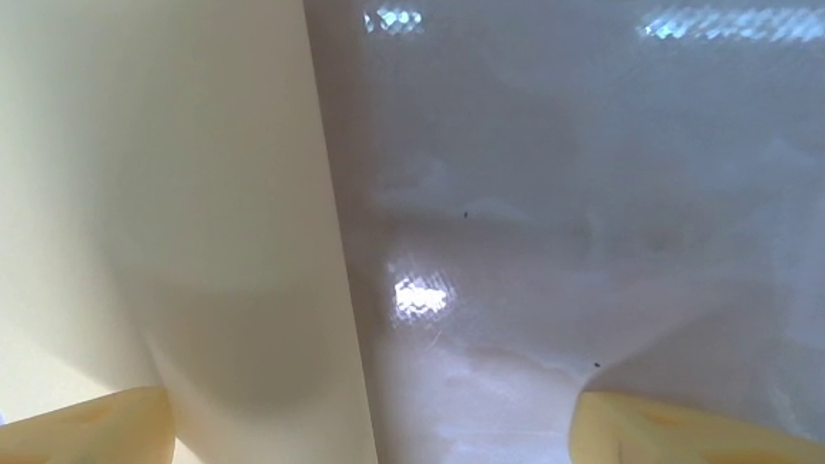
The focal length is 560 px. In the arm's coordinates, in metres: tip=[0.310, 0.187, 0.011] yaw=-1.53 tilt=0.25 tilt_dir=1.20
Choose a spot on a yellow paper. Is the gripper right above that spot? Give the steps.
Yellow paper: at (124, 190)
Spot straight below the gripper: (383, 395)
Gap right in the picture ≈ -0.044 m
Gap up in the picture ≈ 0.036 m
Picture right, in the arm's axes = (cos(yaw), sin(yaw)) = (cos(-1.53), sin(-1.53)) = (0.041, -0.999)
Picture up, in the arm's axes = (-sin(yaw), cos(yaw)) = (0.999, 0.041)
Move = gap right × picture right + gap up × picture up = -0.044 × (0.041, -0.999) + 0.036 × (0.999, 0.041) = (0.034, 0.045) m
Target = tip + move = (0.310, 0.187) + (0.034, 0.045) = (0.344, 0.232) m
Distance to move = √(0.034² + 0.045²) = 0.056 m
Lined up (within 0.02 m)? 0.056 ≥ 0.02, so no
